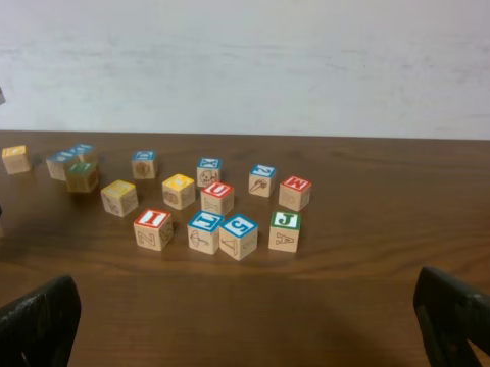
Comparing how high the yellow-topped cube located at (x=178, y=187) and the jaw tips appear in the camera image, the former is higher.
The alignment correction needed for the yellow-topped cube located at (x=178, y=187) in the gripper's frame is 7.7 cm to the left and 10.0 cm down.
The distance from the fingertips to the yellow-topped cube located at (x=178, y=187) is 31.5 cm.
